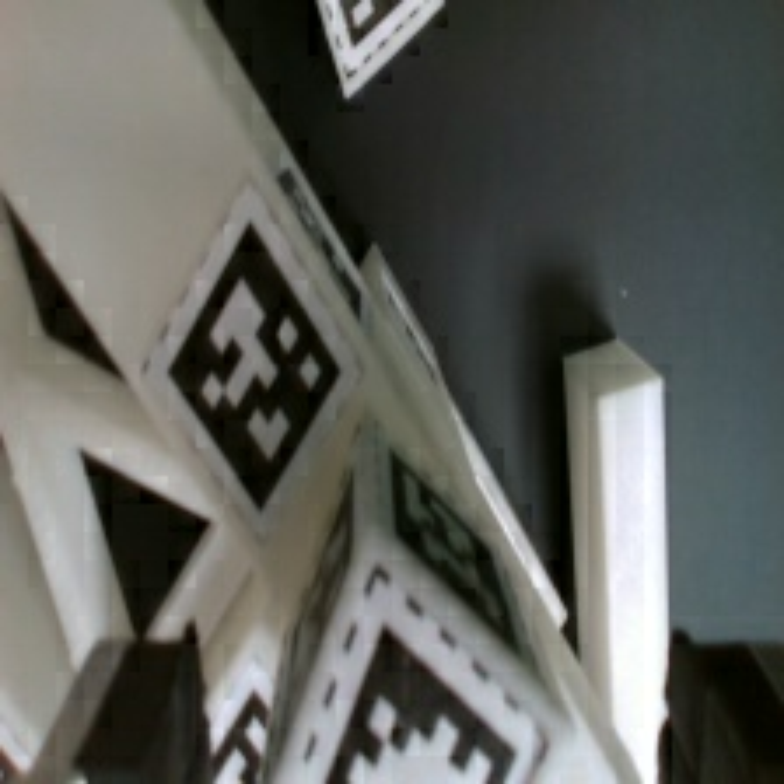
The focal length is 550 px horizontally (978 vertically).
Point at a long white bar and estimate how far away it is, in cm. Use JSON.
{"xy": [617, 526], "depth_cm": 17.9}
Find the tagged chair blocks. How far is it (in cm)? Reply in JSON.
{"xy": [264, 351], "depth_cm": 9.2}
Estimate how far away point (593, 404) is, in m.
0.176
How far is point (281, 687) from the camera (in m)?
0.082
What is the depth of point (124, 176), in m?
0.087
